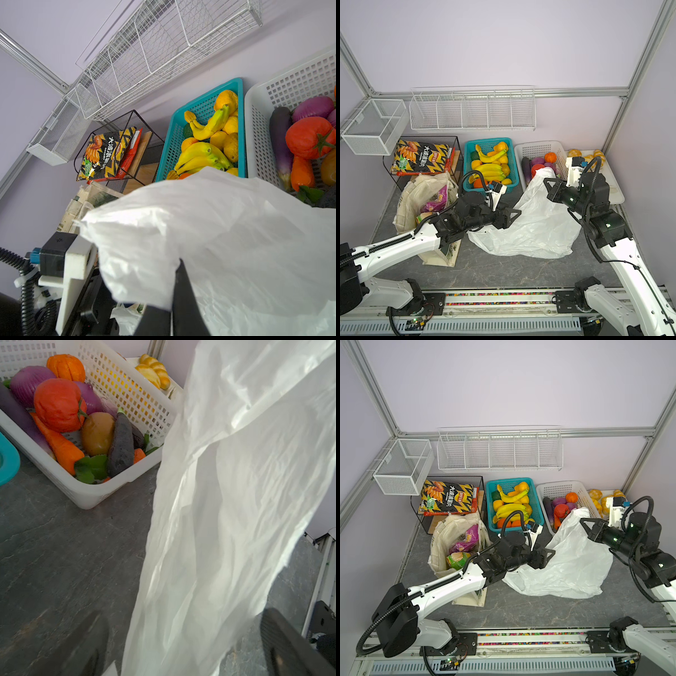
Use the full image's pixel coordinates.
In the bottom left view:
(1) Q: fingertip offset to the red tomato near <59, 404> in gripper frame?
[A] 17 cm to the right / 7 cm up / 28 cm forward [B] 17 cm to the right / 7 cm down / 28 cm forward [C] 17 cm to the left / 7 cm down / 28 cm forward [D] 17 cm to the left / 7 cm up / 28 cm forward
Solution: [D] 17 cm to the left / 7 cm up / 28 cm forward
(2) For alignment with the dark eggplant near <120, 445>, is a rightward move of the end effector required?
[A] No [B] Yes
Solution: [A] No
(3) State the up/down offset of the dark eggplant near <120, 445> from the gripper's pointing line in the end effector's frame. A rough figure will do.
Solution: 1 cm up
